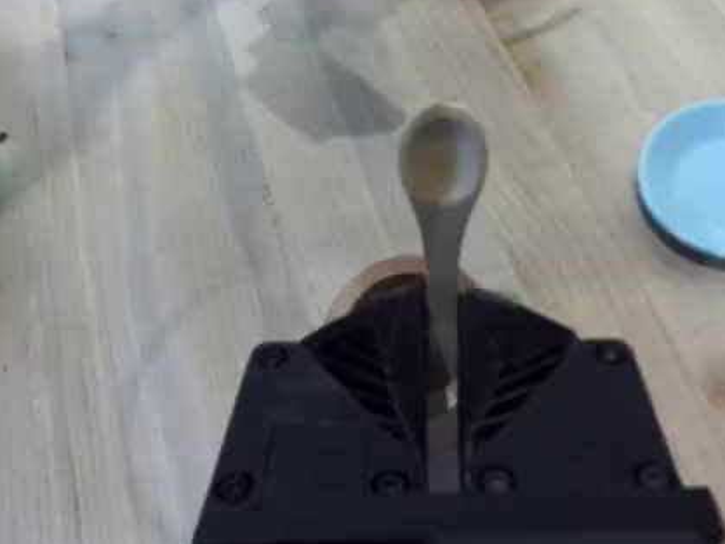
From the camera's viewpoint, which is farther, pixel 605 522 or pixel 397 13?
pixel 397 13

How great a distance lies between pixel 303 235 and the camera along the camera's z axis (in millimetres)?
302

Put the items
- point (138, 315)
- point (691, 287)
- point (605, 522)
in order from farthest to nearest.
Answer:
point (138, 315) > point (691, 287) > point (605, 522)

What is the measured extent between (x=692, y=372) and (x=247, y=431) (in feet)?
0.61

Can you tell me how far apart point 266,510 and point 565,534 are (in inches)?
1.89

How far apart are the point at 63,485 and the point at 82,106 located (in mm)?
202

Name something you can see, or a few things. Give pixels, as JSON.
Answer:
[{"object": "wooden cup", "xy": [378, 282]}, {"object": "spoon", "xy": [442, 174]}]

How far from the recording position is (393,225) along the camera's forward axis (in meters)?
0.29

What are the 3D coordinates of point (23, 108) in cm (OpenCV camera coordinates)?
(-18.7, -9.2, 37.7)

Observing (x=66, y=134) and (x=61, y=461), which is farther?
(x=66, y=134)

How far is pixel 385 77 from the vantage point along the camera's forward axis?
1.083 ft

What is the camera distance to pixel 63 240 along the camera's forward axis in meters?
0.33

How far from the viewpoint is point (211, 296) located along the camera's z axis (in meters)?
0.30

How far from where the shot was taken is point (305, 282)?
0.29 m

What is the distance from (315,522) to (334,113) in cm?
25.5

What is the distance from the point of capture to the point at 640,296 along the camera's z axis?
253mm

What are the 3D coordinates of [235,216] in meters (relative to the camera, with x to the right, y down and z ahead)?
(-0.060, -0.027, 0.315)

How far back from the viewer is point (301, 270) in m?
0.29
